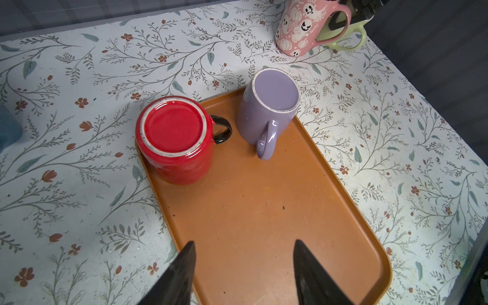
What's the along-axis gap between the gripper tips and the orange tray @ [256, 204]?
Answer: 141 mm.
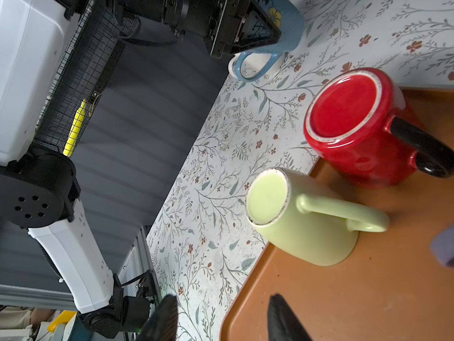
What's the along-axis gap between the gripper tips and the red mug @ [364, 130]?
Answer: 118 mm.
